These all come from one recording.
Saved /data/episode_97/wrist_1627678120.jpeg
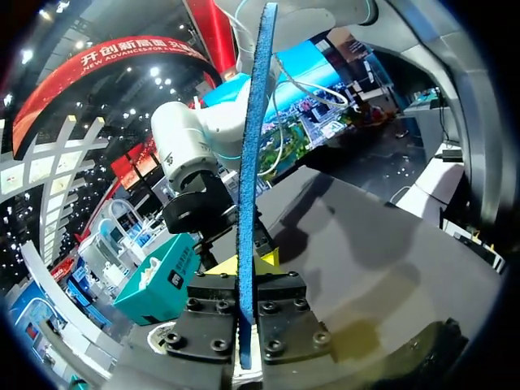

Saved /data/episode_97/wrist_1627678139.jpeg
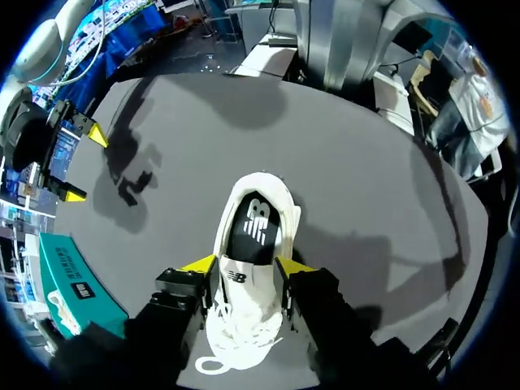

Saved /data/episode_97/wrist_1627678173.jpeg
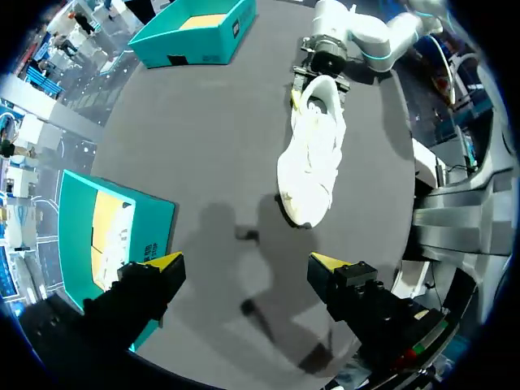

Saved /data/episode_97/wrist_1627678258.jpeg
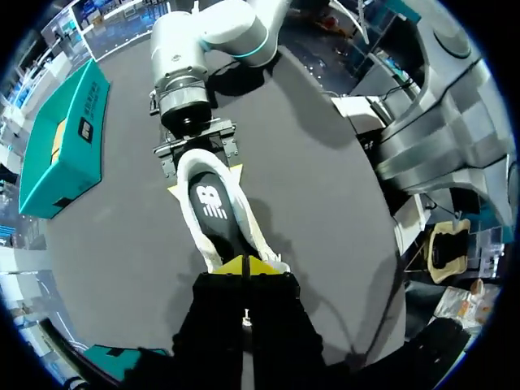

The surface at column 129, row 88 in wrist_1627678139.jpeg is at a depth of forty centimetres.
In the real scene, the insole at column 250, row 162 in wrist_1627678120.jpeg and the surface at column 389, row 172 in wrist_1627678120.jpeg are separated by two hundred centimetres, point to point.
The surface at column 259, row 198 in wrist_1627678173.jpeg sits thirty-five centimetres from the camera.
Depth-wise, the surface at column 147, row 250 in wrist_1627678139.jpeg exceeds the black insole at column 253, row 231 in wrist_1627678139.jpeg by five centimetres.
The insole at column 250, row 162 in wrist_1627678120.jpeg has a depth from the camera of seven centimetres.
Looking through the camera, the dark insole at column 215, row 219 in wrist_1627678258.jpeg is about twenty-five centimetres away.
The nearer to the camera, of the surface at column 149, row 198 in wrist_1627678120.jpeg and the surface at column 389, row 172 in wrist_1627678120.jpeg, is the surface at column 389, row 172 in wrist_1627678120.jpeg.
